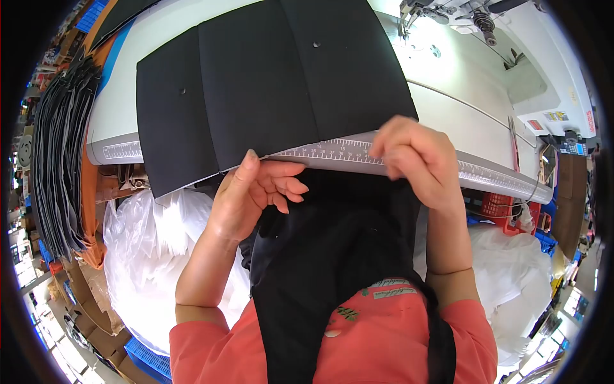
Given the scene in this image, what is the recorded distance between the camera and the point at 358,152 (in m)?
0.208

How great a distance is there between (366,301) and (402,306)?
4.7 centimetres

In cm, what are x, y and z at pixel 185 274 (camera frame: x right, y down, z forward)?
(-19.3, 11.9, 24.9)

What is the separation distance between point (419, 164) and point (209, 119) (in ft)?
0.708

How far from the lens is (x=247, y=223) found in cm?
23.7

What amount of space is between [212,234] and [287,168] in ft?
0.381

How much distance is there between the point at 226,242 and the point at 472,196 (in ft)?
3.953

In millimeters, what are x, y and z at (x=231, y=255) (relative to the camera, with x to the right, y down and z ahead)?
(-108, 80, 255)

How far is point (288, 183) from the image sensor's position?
0.224 m

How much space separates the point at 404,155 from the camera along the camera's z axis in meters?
0.136

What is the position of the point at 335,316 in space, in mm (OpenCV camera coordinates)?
(32, 137, 197)

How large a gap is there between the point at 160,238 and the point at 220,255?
412mm

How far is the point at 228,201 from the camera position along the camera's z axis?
19.0cm

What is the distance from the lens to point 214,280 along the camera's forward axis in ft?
0.802

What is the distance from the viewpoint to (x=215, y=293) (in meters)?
0.266

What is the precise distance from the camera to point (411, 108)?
0.187m

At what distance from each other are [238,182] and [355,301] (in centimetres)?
19.4

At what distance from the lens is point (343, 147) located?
20.5cm
